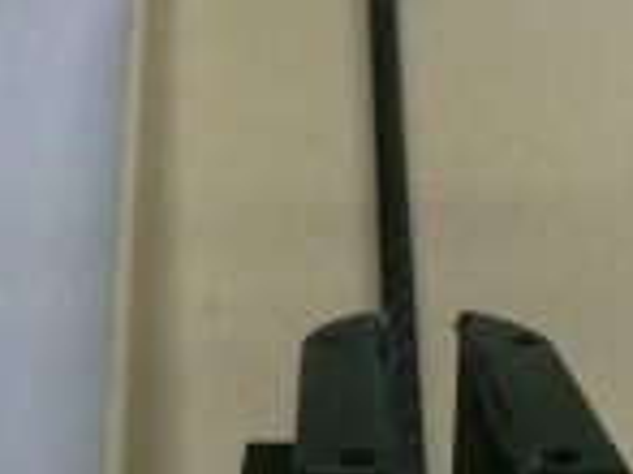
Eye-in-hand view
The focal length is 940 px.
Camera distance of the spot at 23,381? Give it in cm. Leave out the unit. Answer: 13.3
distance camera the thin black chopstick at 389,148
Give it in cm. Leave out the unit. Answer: 15.7
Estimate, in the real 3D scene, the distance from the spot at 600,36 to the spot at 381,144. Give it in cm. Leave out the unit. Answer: 5.1
